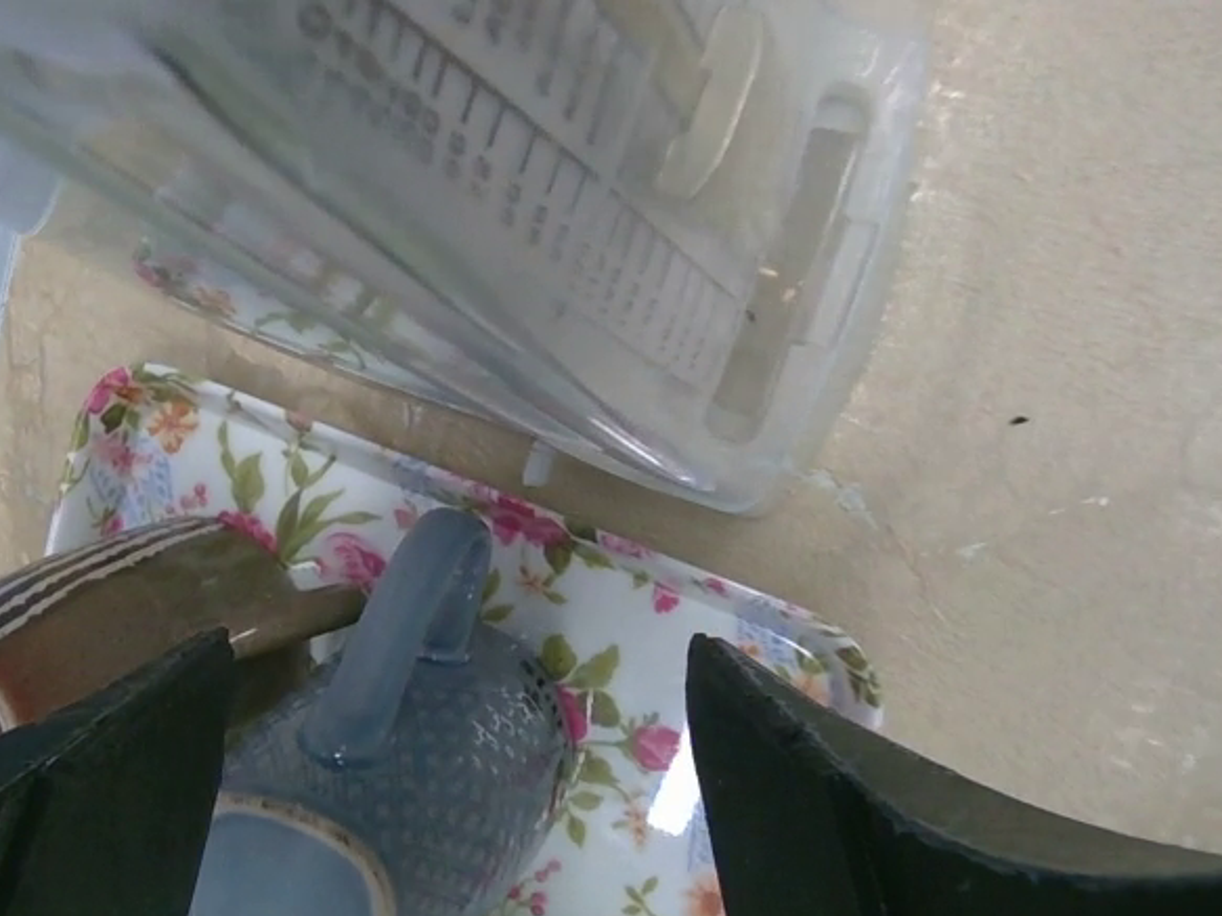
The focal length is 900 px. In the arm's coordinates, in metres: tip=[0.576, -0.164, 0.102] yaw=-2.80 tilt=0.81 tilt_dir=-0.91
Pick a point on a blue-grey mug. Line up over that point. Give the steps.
Blue-grey mug: pixel (393, 776)
Where the gripper would land: (571, 585)
Error right in the picture ≈ -0.015 m
Error up in the picture ≈ -0.024 m
Picture right, in the arm's axes = (cos(yaw), sin(yaw)) = (cos(-2.80), sin(-2.80)) = (-0.942, -0.335)
Picture up, in the arm's axes = (-sin(yaw), cos(yaw)) = (0.335, -0.942)
Move = error right · picture right + error up · picture up = -0.015 · (-0.942, -0.335) + (-0.024) · (0.335, -0.942) = (0.006, 0.028) m
Goal = tip + move = (0.576, -0.164) + (0.006, 0.028) = (0.582, -0.136) m
Length of the move = √(0.006² + 0.028²) = 0.029 m
Lined up before moving (within 0.02 m)? 0.029 ≥ 0.02, so no
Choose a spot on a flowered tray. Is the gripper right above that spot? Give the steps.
Flowered tray: pixel (189, 449)
Where the gripper would land: (571, 585)
Error right in the picture ≈ -0.107 m
Error up in the picture ≈ 0.032 m
Picture right, in the arm's axes = (cos(yaw), sin(yaw)) = (cos(-2.80), sin(-2.80)) = (-0.942, -0.335)
Picture up, in the arm's axes = (-sin(yaw), cos(yaw)) = (0.335, -0.942)
Move = error right · picture right + error up · picture up = -0.107 · (-0.942, -0.335) + 0.032 · (0.335, -0.942) = (0.112, 0.006) m
Goal = tip + move = (0.576, -0.164) + (0.112, 0.006) = (0.688, -0.158) m
Length of the move = √(0.112² + 0.006²) = 0.112 m
Lined up (within 0.02 m)? 0.112 ≥ 0.02, so no
